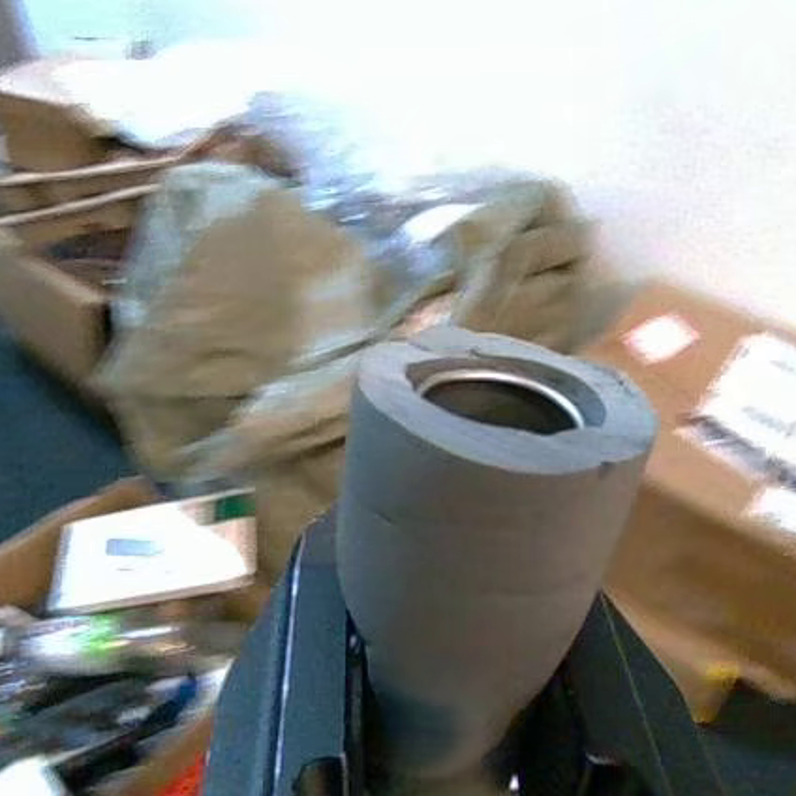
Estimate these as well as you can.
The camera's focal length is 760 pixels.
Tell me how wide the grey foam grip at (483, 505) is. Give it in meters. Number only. 0.024
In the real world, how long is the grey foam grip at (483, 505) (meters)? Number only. 0.047
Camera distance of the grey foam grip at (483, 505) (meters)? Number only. 0.058
